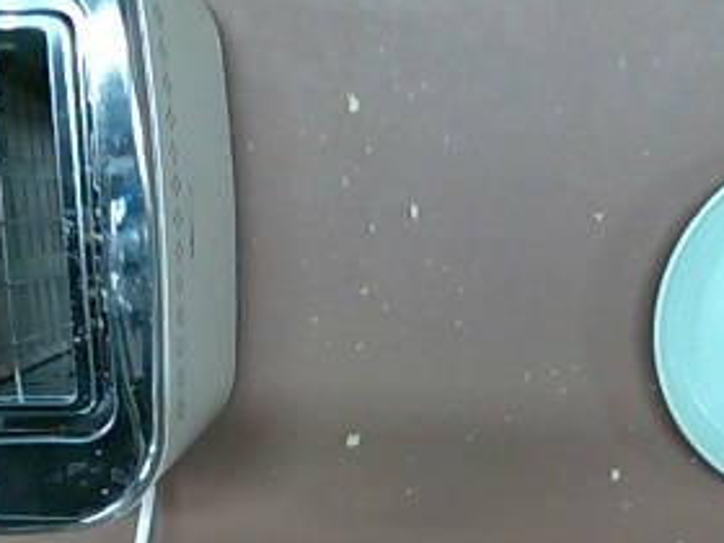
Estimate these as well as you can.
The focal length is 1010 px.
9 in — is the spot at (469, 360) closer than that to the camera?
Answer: No.
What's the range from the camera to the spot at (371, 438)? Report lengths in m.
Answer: 0.564 m.
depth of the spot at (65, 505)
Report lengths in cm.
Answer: 39.0 cm.
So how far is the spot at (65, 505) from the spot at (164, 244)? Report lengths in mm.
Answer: 110 mm.
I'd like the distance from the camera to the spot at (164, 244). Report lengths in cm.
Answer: 38.7 cm.
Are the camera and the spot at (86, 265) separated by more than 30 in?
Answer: No.
